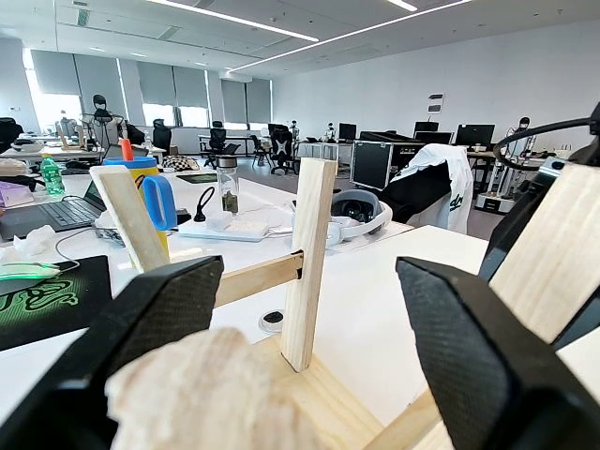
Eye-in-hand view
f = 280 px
- pixel column 37, row 185 further from lens than pixel column 465, row 273
- Yep.
- How far is pixel column 465, row 273 from pixel column 37, row 185? Give it in cm.
- 176.8 cm.
- Where along the depth axis is pixel column 355, row 322, counting from the camera? Give it in cm.
- 42.2 cm.
